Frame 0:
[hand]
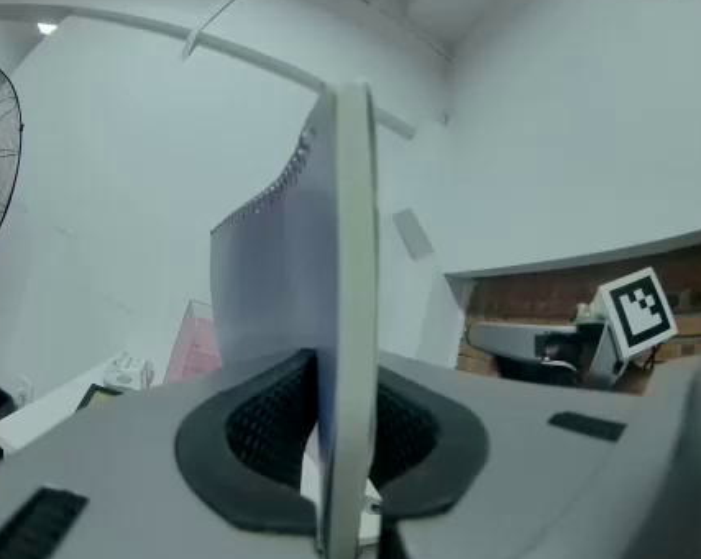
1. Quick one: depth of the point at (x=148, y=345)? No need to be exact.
~69 cm
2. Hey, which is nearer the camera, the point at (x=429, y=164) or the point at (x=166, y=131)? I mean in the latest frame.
The point at (x=166, y=131)
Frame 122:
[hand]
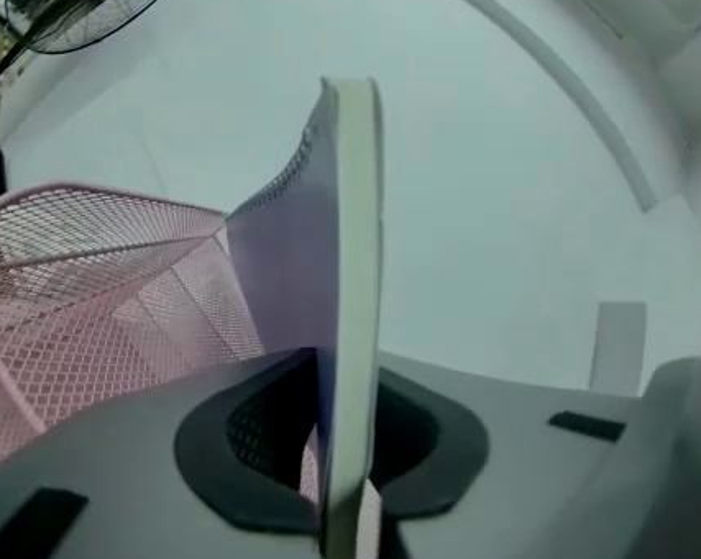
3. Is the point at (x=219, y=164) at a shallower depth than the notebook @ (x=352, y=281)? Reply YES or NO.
NO
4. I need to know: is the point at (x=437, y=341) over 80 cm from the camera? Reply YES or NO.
NO
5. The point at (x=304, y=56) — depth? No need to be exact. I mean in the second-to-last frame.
~88 cm
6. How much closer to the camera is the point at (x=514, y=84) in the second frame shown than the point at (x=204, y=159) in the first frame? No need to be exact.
24 cm
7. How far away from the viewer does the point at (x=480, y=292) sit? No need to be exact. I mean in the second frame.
~49 cm
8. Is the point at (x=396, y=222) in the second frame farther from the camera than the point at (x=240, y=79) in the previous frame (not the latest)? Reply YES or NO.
NO
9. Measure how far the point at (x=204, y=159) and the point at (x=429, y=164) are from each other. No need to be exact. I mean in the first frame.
~96 cm
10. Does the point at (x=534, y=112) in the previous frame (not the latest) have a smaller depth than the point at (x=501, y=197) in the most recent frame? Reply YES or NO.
NO
